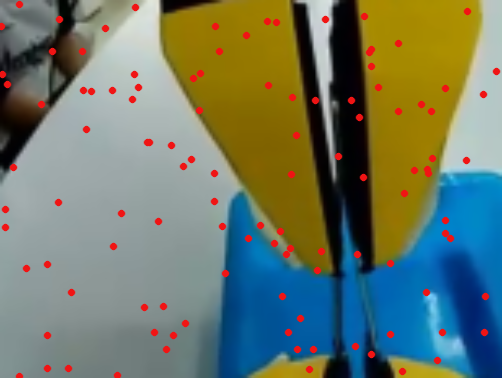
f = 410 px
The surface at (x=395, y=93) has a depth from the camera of 6 cm.
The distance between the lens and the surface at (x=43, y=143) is 33 cm.
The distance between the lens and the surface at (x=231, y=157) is 6 cm.
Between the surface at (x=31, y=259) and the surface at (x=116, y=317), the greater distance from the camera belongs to the surface at (x=31, y=259).
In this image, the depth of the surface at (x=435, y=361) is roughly 15 cm.
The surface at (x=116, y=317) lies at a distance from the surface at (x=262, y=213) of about 16 cm.
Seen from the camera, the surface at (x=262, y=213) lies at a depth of 7 cm.
